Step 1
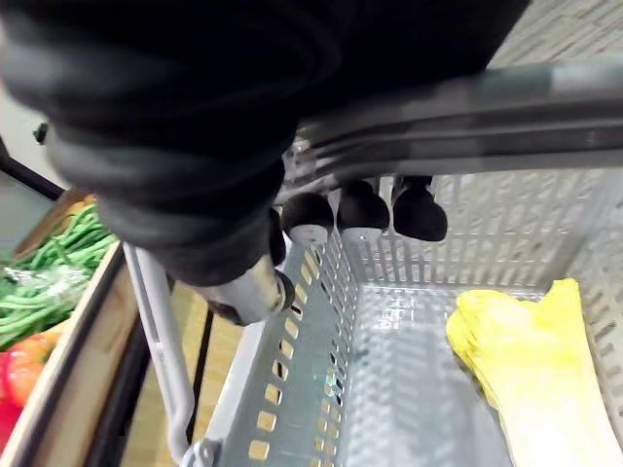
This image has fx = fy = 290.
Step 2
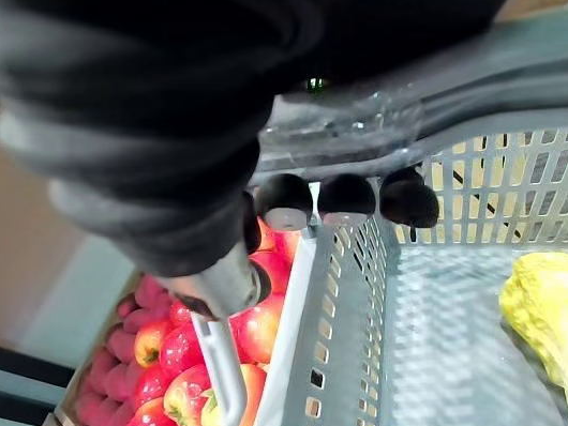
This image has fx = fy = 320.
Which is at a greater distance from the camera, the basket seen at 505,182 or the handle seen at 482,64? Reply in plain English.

That's the basket.

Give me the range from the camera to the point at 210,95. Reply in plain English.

Roughly 5.1 cm from the viewpoint.

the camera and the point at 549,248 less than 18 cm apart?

no

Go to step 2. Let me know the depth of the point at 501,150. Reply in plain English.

It's 23.5 cm away.

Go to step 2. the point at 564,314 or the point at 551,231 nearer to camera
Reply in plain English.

I'd say the point at 564,314.

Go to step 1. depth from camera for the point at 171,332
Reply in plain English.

About 10.2 cm.

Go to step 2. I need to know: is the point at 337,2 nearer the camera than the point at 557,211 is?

yes

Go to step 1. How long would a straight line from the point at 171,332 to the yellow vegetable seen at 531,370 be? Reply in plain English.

Around 25.1 cm, point to point.

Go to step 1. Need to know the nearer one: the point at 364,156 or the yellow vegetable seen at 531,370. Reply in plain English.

Looks like the point at 364,156.

